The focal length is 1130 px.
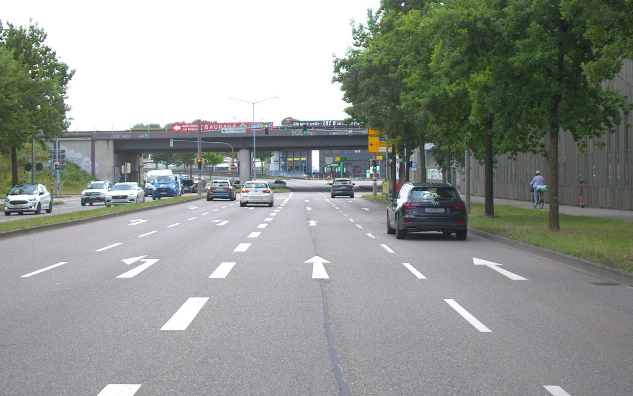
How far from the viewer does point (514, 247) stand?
82.8 ft

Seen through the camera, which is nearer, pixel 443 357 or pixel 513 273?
pixel 443 357

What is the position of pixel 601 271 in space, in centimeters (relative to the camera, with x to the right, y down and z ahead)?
(476, 128, 1875)

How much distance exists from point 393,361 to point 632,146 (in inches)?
1525

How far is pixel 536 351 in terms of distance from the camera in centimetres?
1017

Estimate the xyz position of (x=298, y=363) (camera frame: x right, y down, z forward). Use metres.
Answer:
(-0.13, 1.39, 9.30)

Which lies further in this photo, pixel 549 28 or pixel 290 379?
pixel 549 28

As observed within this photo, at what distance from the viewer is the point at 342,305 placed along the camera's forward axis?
1357 cm

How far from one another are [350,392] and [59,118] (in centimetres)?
6917

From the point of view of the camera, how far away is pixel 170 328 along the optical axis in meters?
11.3

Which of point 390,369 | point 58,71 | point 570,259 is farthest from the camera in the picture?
point 58,71

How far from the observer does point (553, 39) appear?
85.2ft

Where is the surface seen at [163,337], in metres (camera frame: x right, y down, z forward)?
(-1.43, 1.35, 10.71)

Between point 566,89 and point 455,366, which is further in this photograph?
point 566,89

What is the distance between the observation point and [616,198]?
4862 cm

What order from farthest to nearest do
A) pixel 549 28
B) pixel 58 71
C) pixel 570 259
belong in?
pixel 58 71 > pixel 549 28 > pixel 570 259

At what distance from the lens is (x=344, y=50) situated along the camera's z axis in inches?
2322

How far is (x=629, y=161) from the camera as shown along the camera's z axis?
46.2 meters

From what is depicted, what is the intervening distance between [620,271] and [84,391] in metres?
11.6

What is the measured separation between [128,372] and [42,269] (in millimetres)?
9883

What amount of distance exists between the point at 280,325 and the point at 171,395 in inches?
152

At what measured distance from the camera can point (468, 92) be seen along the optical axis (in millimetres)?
35169

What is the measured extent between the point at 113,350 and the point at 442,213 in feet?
58.6
